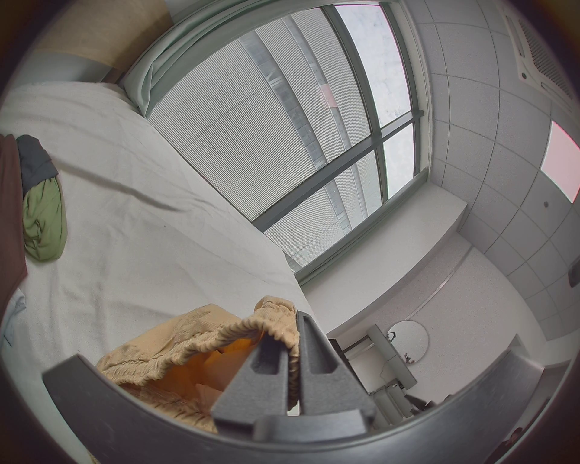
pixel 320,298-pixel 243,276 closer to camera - pixel 243,276
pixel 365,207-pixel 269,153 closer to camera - pixel 269,153
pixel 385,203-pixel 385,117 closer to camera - pixel 385,117
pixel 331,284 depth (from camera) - 1.96 meters
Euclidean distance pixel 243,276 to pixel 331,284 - 1.60 meters
